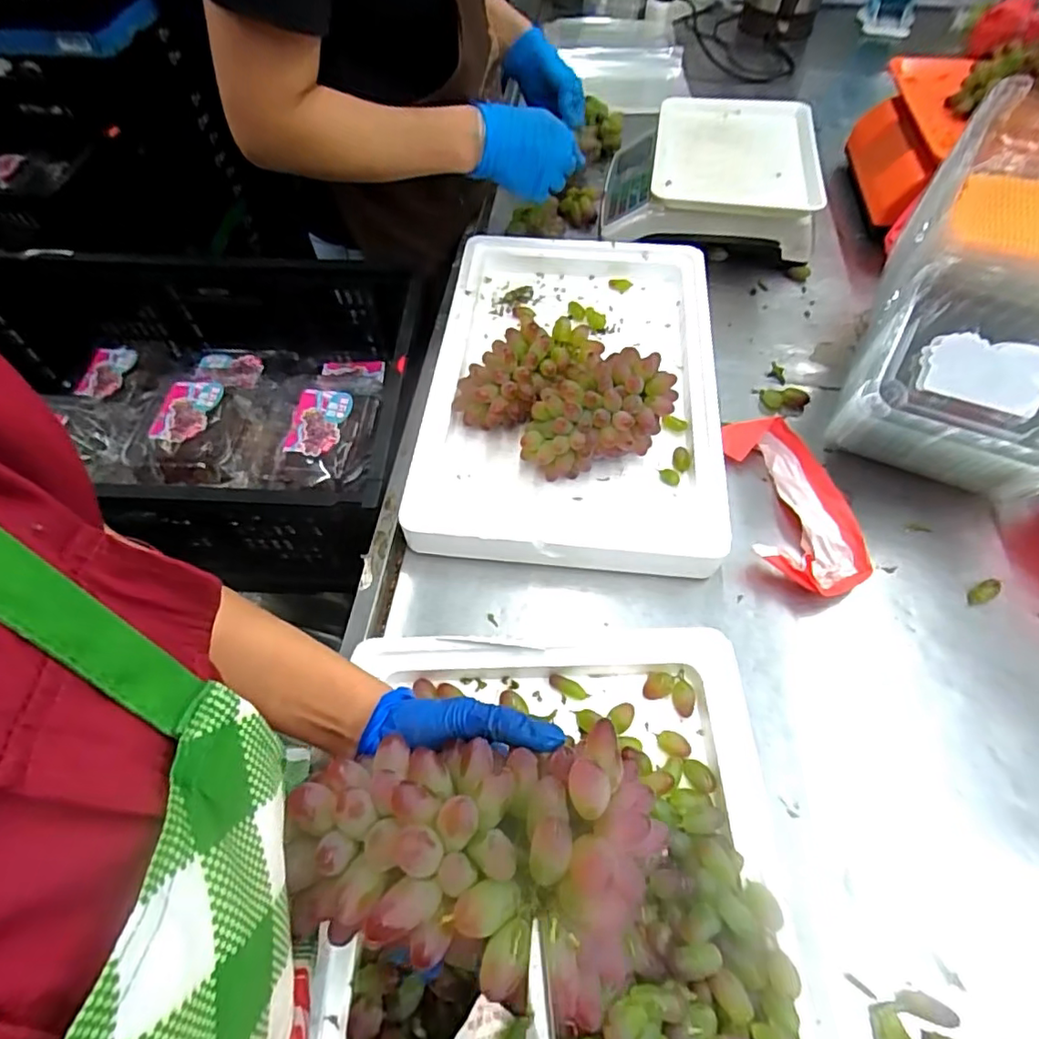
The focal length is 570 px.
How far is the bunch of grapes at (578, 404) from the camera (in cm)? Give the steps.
Endpoints: (493, 341), (650, 447)
Physical span ≈ 18.4 cm
Apparent span = sqrt((650 - 493)^2 + (447 - 341)^2) = 189 px
Distance from the camera = focal length * physical span / apparent span = 570 * 18.4 / 189 = 55.5 cm
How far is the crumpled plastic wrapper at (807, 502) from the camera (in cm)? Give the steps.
Endpoints: (767, 416), (828, 597)
Physical span ≈ 18.8 cm
Apparent span = sqrt((828 - 767)^2 + (597 - 416)^2) = 191 px
Distance from the camera = focal length * physical span / apparent span = 570 * 18.8 / 191 = 56.1 cm
